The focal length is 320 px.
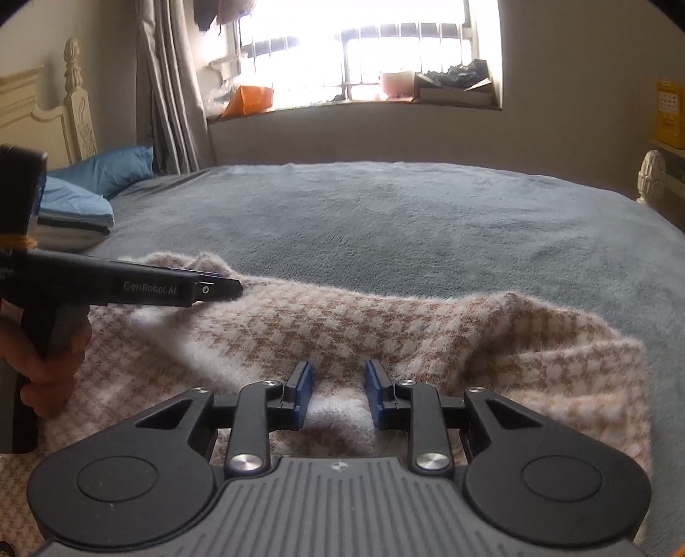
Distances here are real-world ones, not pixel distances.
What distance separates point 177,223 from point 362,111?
3.490 ft

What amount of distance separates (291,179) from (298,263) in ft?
1.142

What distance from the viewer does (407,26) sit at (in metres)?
1.422

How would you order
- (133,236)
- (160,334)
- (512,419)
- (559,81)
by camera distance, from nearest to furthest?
(512,419), (160,334), (133,236), (559,81)

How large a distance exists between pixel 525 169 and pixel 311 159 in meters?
0.946

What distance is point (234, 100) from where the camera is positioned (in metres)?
1.397

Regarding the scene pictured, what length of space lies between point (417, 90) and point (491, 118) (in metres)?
0.373

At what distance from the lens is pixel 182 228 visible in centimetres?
42.7

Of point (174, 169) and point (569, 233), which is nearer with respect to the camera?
point (569, 233)

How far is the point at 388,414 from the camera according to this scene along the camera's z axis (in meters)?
0.088

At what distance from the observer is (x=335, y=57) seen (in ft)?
5.449

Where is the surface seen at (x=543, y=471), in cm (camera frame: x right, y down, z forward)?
(4.1, 3.6, 4.7)

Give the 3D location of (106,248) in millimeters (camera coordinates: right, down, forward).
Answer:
(-374, -71, 410)

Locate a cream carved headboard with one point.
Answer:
(26, 112)

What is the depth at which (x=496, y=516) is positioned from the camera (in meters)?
0.039

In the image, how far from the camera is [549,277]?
0.821ft

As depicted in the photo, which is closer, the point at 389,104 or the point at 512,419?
the point at 512,419

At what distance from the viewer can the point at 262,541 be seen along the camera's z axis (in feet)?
0.121
